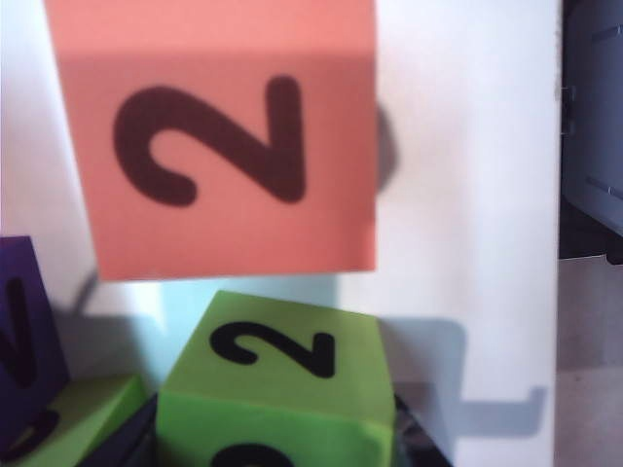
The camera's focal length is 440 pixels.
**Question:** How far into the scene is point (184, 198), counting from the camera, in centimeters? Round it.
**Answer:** ~7 cm

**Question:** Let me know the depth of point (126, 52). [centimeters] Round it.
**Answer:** ~7 cm

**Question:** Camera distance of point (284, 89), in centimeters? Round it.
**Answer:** ~7 cm

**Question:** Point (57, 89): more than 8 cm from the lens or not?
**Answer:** yes

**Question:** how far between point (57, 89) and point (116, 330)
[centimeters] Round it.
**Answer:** ~7 cm

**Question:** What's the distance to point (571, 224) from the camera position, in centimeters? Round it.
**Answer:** ~77 cm

